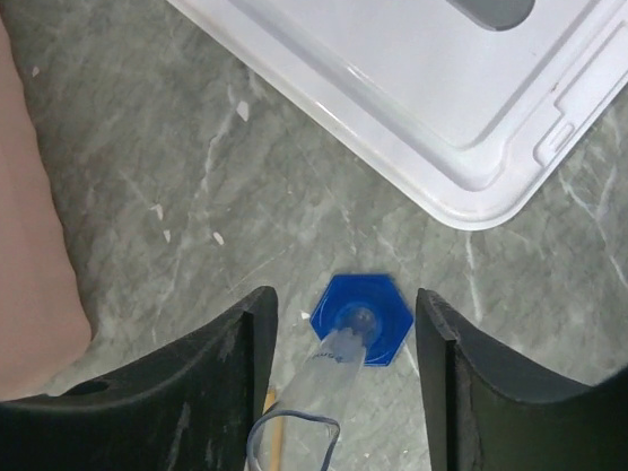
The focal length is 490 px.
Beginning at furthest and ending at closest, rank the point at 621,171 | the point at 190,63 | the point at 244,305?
the point at 190,63 > the point at 621,171 > the point at 244,305

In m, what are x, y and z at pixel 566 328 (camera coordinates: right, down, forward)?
(0.138, 0.051, 0.254)

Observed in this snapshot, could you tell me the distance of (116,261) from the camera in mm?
308

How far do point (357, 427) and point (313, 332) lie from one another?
0.197ft

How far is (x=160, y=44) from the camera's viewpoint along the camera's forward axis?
300 mm

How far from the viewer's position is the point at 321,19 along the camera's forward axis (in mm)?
264

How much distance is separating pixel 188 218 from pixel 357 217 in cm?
10.1

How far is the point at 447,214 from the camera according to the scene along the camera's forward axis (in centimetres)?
25.7

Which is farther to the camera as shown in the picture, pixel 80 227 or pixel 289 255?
pixel 80 227

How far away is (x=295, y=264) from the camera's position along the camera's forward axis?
0.934ft

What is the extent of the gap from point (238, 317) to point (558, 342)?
0.206 meters

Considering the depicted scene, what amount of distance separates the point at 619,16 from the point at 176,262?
0.903 ft

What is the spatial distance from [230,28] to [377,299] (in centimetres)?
16.9

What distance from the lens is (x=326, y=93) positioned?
265 millimetres

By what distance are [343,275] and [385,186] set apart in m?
0.055

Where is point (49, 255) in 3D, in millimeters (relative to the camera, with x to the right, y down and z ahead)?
(-149, 12, 293)

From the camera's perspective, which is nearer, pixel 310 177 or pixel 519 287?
pixel 519 287

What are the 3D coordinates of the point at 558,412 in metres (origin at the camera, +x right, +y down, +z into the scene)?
(0.022, 0.016, 0.043)

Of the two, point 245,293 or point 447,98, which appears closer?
point 447,98

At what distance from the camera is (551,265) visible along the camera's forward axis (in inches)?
10.05

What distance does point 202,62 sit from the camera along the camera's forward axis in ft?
0.967

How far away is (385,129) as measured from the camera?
25.9 cm

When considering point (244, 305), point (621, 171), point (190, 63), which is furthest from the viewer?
point (190, 63)
